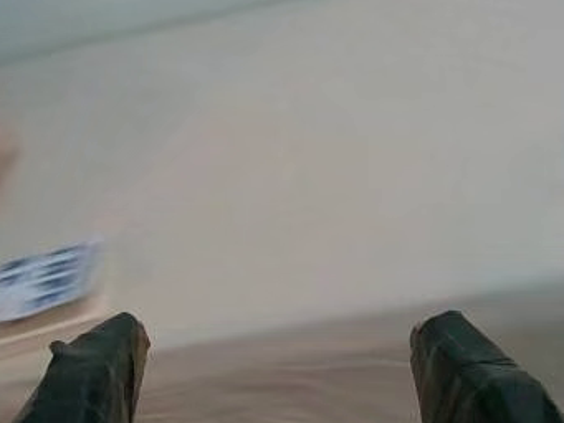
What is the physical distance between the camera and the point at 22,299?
2.177 ft

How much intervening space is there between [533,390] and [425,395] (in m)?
0.023

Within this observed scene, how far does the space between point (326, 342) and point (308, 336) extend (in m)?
0.017

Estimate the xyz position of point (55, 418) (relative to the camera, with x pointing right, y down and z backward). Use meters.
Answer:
(-0.024, 0.022, -0.069)

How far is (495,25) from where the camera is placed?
0.940 meters

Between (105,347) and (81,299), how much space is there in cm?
59.3

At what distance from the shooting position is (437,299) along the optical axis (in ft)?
1.886

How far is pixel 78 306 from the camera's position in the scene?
64.5 cm

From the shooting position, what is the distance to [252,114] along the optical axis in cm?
89.7

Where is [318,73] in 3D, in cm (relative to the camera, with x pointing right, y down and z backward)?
(4.7, -18.7, -94.0)

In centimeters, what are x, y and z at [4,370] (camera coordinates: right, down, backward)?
(-26.4, 15.1, -60.6)

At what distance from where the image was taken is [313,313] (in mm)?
588

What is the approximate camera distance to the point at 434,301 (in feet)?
1.885

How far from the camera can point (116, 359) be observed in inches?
3.44

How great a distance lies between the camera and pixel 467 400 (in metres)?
0.082
